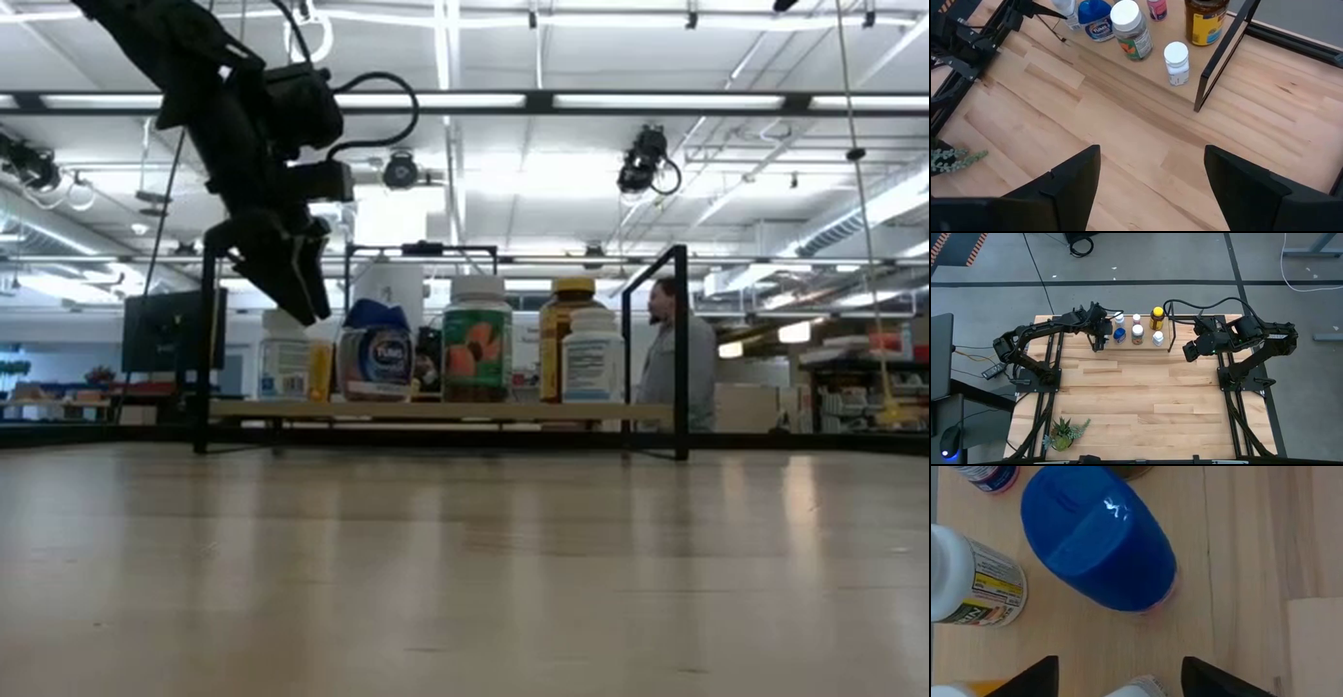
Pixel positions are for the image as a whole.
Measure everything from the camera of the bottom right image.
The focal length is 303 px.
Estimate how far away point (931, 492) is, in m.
1.36
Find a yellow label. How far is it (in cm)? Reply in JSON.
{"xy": [996, 586], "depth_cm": 17.3}
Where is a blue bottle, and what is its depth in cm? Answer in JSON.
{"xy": [1099, 538], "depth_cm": 9.6}
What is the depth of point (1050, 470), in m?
0.10
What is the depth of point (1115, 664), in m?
0.19
